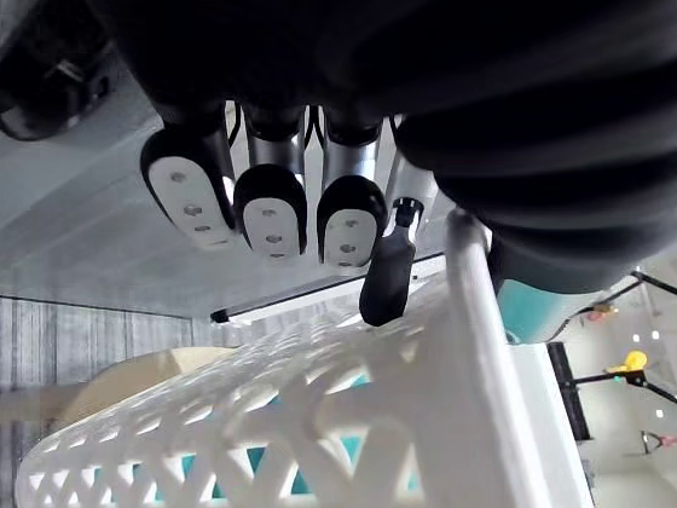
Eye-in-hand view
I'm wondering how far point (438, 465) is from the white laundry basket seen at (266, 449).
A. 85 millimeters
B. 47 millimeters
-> B. 47 millimeters
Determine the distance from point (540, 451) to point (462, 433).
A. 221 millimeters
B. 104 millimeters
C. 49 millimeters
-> A. 221 millimeters
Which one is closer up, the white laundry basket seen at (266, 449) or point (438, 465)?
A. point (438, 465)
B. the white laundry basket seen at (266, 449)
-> A. point (438, 465)
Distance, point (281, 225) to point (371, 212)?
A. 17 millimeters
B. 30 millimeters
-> B. 30 millimeters
